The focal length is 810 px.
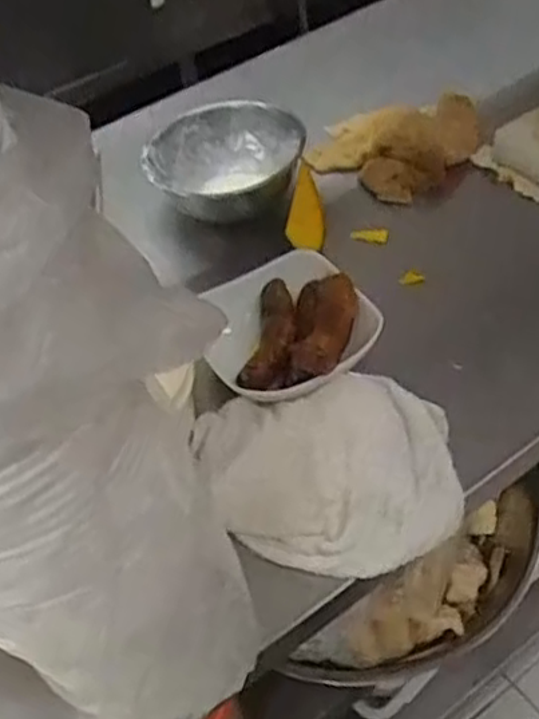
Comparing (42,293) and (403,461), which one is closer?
(42,293)

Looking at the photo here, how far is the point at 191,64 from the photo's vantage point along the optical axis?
190.0 cm

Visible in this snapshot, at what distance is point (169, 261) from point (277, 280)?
0.520 feet

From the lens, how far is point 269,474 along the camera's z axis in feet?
2.025

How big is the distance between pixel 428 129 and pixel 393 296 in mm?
203

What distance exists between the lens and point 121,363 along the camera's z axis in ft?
1.145

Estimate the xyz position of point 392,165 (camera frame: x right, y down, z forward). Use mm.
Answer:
(131, -205, 858)

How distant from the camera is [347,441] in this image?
619 millimetres

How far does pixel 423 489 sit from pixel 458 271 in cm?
27.4

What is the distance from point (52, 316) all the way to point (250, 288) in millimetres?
438

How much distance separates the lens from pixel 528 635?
1264mm

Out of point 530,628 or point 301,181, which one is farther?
point 530,628

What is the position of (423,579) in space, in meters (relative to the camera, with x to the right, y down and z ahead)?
(0.161, 0.230, 0.824)

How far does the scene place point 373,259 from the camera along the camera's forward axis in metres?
0.807

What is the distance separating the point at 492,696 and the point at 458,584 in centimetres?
56.5

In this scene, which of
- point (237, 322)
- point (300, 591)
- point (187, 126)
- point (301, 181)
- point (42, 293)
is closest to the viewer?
point (42, 293)

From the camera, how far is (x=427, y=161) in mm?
858

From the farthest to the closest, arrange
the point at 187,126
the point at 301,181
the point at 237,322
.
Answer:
the point at 187,126
the point at 301,181
the point at 237,322

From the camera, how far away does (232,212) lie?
31.97 inches

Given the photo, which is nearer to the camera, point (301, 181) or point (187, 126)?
point (301, 181)

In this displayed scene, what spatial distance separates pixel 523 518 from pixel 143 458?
0.611 meters

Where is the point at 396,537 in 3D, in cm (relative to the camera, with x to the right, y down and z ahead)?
(9.4, 13.2, 58.5)

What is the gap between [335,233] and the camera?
2.682 feet
